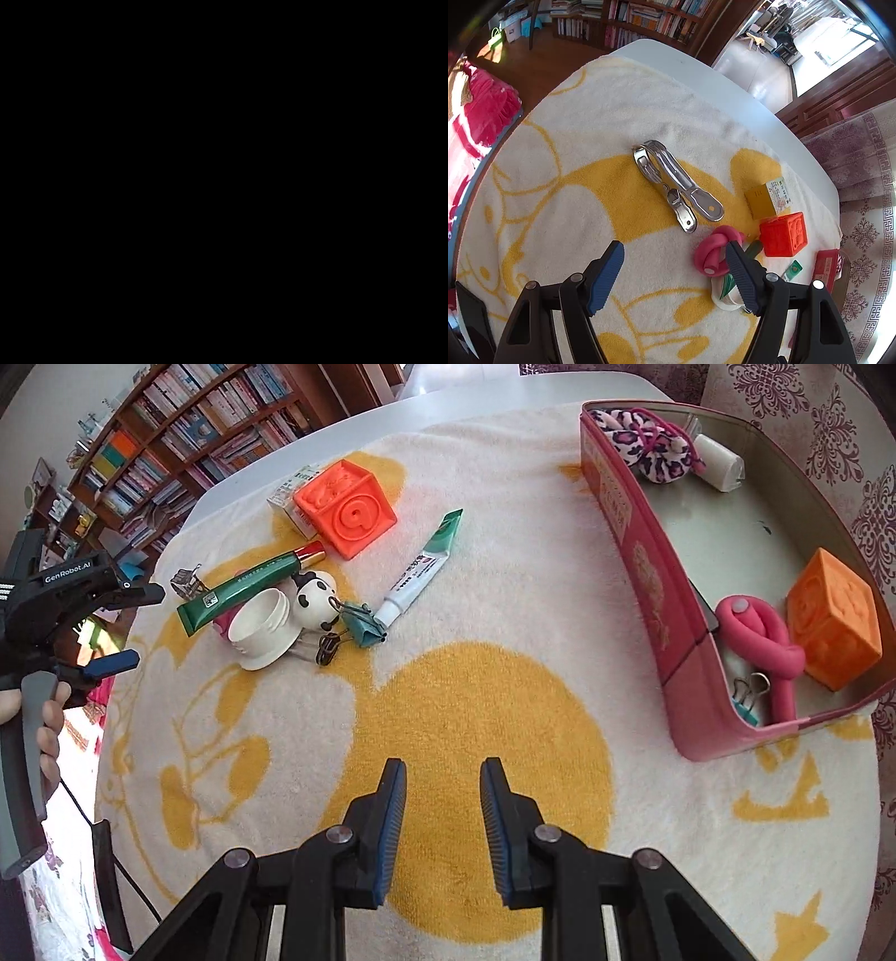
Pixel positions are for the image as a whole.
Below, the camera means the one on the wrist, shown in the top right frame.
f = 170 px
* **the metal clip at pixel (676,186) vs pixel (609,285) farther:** metal clip at pixel (676,186)
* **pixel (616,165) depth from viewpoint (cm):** 18.4
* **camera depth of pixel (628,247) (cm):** 16.8
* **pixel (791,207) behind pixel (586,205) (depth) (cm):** 10.9
